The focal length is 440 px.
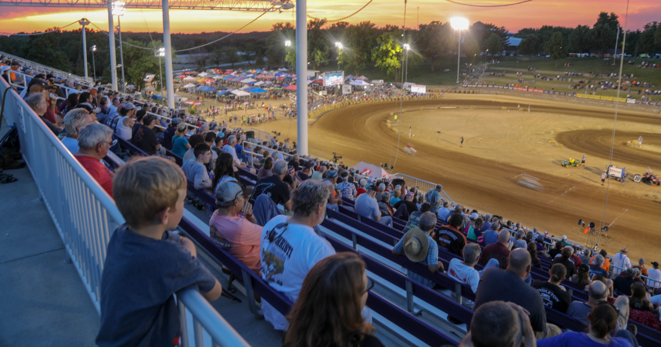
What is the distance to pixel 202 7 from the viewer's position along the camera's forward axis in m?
34.0

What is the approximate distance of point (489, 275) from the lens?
4188 millimetres

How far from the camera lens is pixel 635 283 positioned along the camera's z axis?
654 cm

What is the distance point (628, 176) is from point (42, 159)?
33289 millimetres

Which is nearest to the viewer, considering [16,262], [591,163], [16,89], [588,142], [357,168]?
[16,262]

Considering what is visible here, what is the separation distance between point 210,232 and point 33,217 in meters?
2.42

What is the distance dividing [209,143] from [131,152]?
167 centimetres

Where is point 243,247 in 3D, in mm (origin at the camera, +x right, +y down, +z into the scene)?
(-821, 705, 4125)

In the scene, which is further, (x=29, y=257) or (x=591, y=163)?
(x=591, y=163)

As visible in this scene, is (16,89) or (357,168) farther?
(357,168)

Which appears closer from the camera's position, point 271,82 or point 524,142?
point 524,142

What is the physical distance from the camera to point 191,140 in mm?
7828

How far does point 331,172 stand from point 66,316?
6.80m

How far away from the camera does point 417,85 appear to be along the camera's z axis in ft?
214

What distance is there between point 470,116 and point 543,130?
27.9 feet

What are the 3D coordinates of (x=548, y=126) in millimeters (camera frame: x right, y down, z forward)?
(22185, -4790, 44188)

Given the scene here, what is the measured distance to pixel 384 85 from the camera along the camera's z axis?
7375cm

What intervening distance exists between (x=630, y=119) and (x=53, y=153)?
56.7 m

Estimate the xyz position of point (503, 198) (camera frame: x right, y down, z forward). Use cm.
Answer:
(971, 141, 2438)

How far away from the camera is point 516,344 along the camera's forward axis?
2.43m

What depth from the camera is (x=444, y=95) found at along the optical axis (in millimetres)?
68500

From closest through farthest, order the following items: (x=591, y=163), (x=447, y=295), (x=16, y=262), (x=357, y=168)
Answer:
(x=16, y=262) → (x=447, y=295) → (x=357, y=168) → (x=591, y=163)

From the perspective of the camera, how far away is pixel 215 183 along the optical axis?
5.70m
